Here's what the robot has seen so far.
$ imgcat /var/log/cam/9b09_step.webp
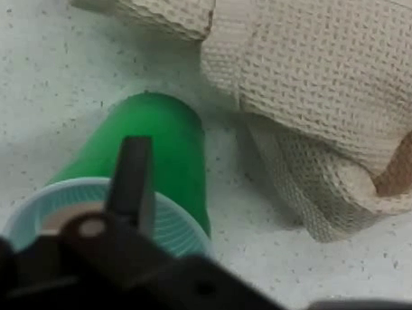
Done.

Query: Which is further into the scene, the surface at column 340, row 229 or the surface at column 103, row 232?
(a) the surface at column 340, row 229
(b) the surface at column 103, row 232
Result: a
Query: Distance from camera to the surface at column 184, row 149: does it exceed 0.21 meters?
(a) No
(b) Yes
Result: b
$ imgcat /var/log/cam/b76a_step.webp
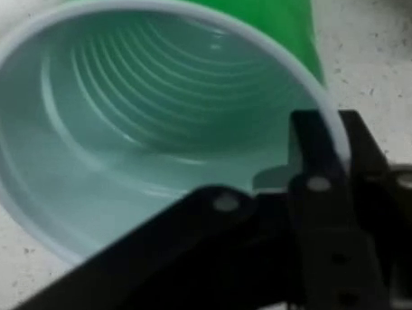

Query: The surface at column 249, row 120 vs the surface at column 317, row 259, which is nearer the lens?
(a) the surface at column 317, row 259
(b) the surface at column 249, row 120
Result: a
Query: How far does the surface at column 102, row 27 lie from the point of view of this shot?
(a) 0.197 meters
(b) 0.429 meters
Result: a
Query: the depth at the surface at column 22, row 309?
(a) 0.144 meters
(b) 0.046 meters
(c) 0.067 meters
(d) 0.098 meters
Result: d
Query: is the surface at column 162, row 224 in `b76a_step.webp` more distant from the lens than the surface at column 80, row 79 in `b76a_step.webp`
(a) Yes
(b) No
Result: b
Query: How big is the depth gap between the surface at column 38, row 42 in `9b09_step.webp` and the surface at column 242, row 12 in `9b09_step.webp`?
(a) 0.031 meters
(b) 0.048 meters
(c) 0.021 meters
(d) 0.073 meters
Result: d
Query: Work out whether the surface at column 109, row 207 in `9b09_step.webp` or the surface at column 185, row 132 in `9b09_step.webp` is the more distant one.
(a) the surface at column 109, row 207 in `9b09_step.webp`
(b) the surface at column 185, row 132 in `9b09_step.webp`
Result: b
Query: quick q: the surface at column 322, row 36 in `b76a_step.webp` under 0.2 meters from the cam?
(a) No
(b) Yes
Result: a
